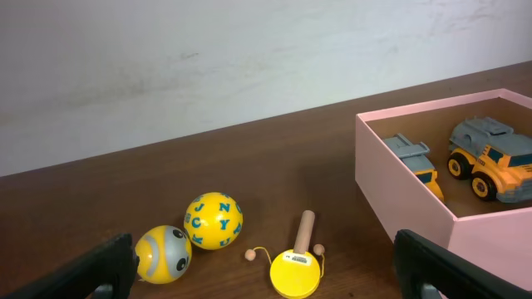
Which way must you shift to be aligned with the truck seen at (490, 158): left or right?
Right.
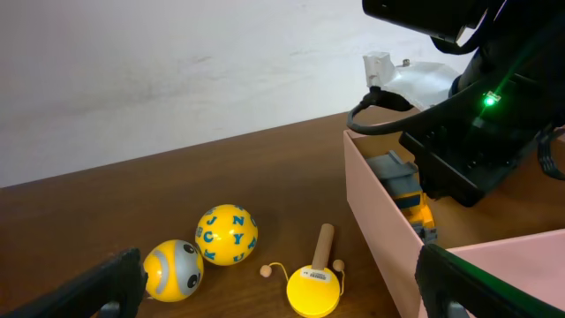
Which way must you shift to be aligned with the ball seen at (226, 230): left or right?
Left.
